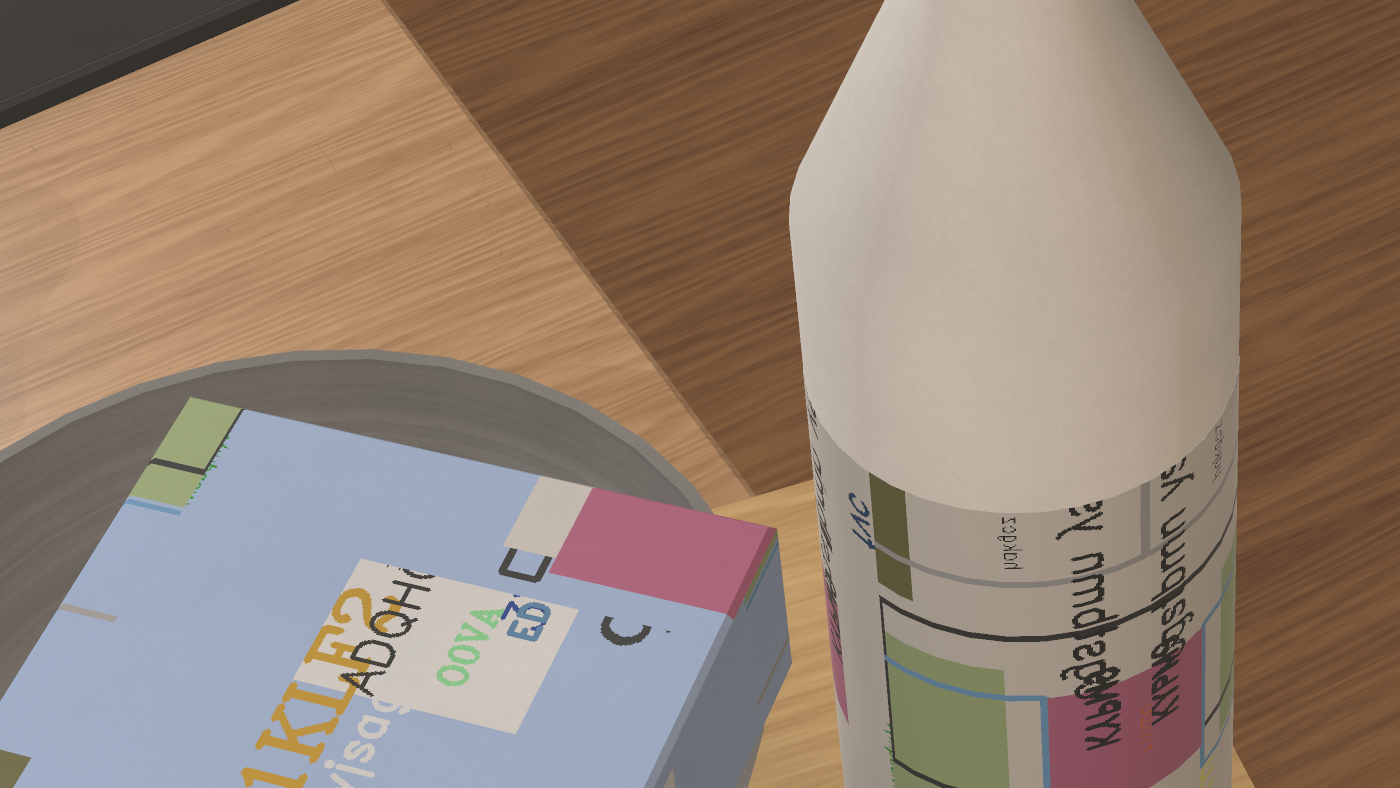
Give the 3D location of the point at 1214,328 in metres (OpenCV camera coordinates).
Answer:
(0.086, -0.011, 0.648)

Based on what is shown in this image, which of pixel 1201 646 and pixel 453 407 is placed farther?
pixel 453 407

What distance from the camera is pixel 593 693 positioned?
0.45m

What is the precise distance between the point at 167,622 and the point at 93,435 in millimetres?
377

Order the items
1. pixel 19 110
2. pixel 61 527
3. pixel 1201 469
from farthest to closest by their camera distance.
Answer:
pixel 19 110 → pixel 61 527 → pixel 1201 469

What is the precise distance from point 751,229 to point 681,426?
127.0 cm

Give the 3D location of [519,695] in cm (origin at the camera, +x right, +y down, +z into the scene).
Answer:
(-2.1, 3.5, 45.0)

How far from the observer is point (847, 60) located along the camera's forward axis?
2243 mm

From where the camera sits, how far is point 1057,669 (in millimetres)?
685

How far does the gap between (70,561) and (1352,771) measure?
112.5cm

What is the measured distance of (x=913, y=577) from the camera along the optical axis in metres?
0.68

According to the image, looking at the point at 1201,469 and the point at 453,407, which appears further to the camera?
the point at 453,407

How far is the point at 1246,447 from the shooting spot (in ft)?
6.59

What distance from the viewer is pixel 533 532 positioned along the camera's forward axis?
0.47 m

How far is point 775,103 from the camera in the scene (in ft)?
7.29

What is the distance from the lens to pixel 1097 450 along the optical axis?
647 millimetres

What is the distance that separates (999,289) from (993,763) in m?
0.12

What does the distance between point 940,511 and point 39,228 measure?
0.36m

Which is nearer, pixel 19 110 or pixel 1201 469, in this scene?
pixel 1201 469

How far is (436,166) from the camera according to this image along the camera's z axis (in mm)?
954

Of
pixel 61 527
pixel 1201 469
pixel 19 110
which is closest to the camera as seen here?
pixel 1201 469

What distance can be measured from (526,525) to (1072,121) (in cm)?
17.7

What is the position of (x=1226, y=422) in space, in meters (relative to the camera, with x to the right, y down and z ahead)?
(0.091, 0.005, 0.672)
